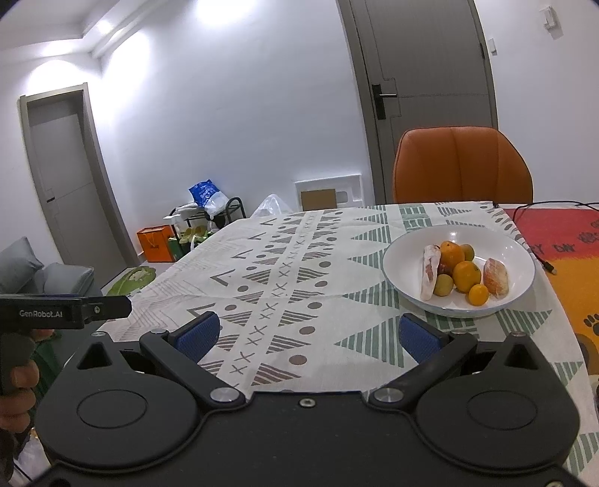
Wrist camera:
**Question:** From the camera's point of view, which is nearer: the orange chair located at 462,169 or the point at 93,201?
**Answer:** orange chair located at 462,169

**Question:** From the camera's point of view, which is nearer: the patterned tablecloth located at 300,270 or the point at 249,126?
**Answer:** patterned tablecloth located at 300,270

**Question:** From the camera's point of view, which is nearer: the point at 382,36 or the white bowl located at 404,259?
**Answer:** white bowl located at 404,259

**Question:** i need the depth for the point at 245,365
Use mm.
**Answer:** 282

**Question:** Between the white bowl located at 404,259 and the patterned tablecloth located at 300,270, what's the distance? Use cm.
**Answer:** 16.1

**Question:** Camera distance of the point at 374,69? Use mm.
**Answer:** 1441

